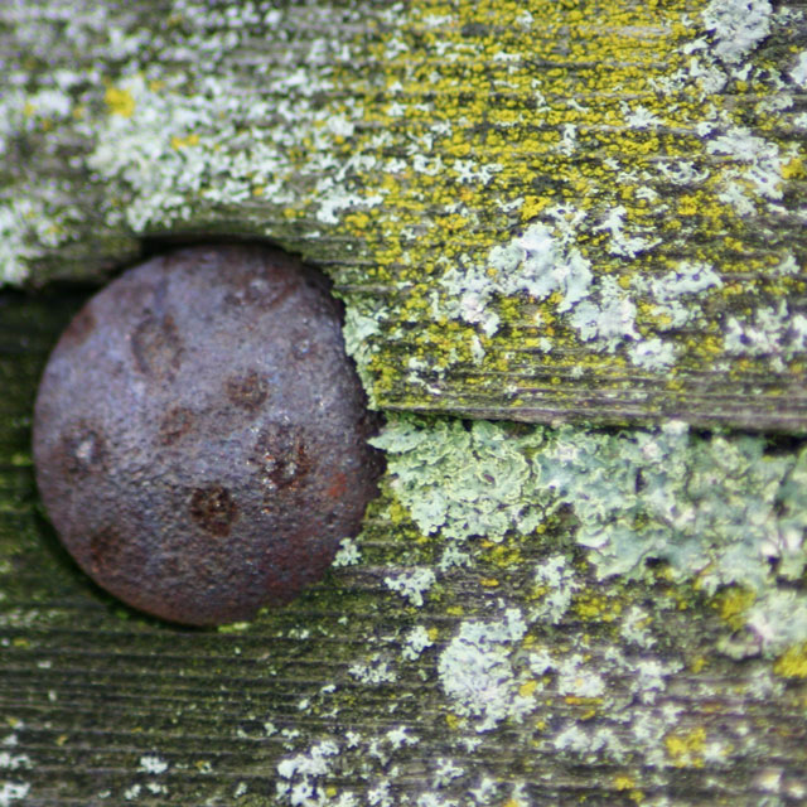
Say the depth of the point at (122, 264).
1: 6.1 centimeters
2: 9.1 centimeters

1

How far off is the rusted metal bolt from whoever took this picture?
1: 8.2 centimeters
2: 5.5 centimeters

2

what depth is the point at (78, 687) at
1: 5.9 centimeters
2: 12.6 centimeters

1

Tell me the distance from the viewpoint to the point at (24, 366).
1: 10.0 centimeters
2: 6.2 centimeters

2

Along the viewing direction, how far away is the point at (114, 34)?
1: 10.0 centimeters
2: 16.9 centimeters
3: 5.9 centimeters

3

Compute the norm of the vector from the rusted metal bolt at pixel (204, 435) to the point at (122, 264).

1.6 centimeters

